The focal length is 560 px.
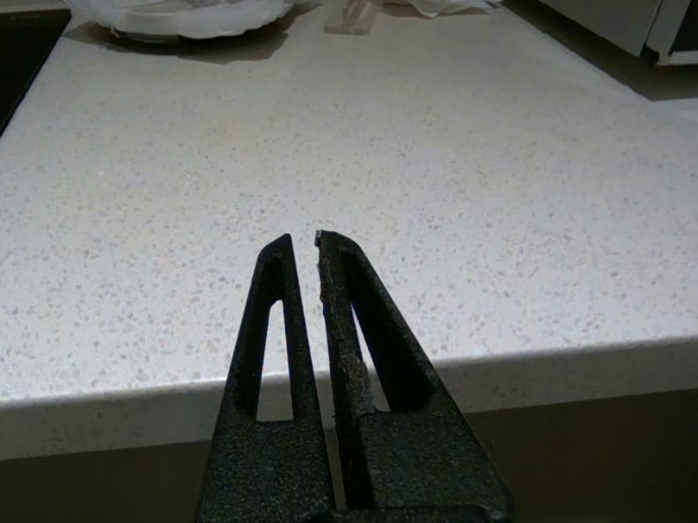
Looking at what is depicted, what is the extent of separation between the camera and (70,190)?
0.309m

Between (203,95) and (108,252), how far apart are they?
194mm

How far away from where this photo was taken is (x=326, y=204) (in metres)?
0.313

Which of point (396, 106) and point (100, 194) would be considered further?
point (396, 106)

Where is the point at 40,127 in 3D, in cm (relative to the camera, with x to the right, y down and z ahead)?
(-21.9, -9.6, 36.9)

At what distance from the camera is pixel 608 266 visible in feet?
0.938

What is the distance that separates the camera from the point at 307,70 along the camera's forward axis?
0.465 m

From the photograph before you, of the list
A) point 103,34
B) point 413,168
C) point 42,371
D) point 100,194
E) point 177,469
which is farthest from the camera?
point 103,34

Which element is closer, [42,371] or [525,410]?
[42,371]

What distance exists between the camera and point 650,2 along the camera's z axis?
16.77 inches

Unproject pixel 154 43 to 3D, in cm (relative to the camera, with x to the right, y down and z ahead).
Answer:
(-18.3, -20.5, 50.4)

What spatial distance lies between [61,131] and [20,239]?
124mm

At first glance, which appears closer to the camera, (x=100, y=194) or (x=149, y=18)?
(x=100, y=194)

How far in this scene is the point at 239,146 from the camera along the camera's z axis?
1.180 ft

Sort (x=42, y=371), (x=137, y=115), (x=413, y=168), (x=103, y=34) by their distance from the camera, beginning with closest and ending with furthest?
(x=42, y=371)
(x=413, y=168)
(x=137, y=115)
(x=103, y=34)

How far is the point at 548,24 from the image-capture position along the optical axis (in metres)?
0.578

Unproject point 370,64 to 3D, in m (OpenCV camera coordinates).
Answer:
(0.015, -0.167, 0.480)

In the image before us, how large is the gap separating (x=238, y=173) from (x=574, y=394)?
213 mm

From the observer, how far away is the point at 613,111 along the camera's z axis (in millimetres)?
425

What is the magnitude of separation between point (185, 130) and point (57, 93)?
0.129m

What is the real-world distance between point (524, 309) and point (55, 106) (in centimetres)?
35.5

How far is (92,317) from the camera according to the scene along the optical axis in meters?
0.234

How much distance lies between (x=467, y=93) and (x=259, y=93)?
15.8 cm
